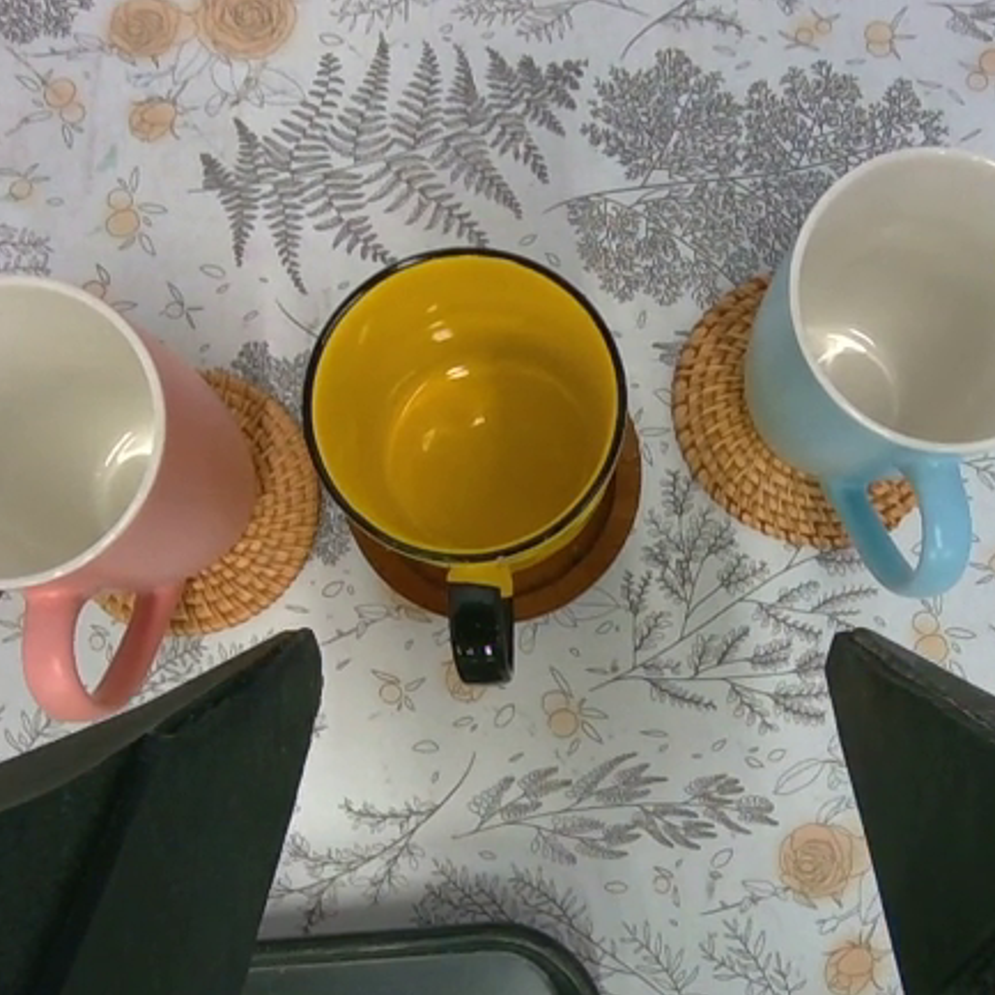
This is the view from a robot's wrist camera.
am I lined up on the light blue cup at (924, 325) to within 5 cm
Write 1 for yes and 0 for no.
0
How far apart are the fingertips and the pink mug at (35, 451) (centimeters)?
22.8
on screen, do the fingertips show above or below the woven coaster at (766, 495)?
below
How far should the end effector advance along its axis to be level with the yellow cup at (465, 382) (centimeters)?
17.2
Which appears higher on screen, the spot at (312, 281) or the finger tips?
the spot at (312, 281)
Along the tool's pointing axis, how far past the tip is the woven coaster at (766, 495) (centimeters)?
14.5
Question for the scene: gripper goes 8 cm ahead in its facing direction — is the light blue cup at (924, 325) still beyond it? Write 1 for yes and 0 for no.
1
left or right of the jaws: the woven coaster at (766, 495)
right
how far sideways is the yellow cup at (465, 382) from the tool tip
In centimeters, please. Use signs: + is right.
-4.1
